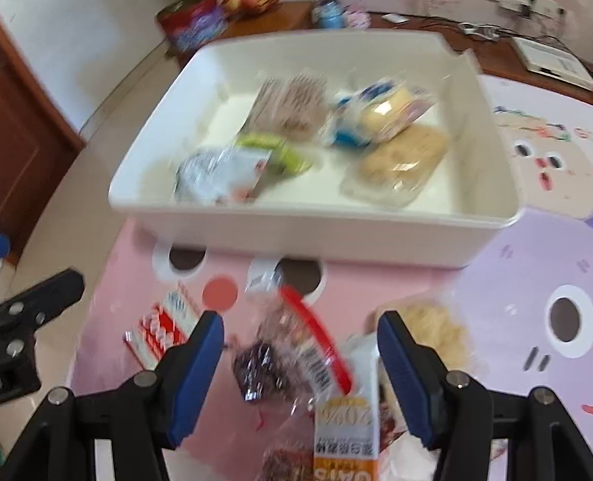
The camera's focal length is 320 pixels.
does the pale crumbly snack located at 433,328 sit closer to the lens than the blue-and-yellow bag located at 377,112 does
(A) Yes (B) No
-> A
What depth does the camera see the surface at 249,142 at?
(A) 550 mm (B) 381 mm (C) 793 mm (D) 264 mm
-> D
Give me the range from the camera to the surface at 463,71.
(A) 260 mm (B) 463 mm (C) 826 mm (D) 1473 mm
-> A
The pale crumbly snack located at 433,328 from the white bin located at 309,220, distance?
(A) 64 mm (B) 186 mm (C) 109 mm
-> C
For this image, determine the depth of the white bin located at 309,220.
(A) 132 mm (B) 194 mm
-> B
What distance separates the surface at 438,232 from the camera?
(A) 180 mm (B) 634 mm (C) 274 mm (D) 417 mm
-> A
